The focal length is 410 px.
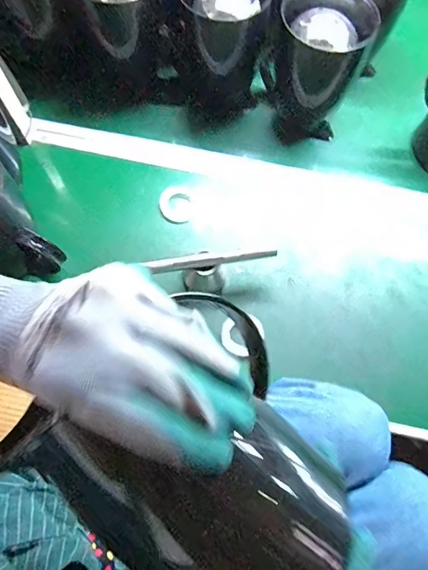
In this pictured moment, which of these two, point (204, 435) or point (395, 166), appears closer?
point (204, 435)

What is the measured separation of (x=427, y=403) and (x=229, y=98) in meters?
0.57

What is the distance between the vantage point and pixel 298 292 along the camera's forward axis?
1.958ft

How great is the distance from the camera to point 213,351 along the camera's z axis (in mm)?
224

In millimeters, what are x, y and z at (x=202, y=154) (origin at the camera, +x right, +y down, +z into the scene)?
(-19, -221, 689)

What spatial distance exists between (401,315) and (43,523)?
509 millimetres

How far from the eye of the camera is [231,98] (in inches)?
27.54

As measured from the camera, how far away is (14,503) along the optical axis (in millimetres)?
393

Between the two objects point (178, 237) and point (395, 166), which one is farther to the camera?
point (395, 166)

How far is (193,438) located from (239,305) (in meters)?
0.41

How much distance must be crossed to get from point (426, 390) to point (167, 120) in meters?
0.60

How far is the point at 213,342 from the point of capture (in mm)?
228

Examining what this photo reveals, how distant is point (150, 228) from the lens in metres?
0.63

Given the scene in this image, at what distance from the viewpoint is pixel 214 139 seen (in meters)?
0.75

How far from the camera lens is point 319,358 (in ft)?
1.84

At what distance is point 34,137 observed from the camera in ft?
2.20

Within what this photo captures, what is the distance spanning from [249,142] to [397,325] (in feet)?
1.34

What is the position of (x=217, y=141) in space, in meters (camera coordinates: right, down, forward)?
(0.006, -0.266, 0.751)

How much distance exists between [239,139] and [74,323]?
0.64 meters

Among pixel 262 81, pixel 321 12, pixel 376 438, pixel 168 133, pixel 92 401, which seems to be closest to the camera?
pixel 92 401

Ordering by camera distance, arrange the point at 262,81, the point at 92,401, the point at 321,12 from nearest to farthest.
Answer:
1. the point at 92,401
2. the point at 321,12
3. the point at 262,81

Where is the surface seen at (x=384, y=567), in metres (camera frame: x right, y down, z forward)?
(0.149, 0.248, 0.357)
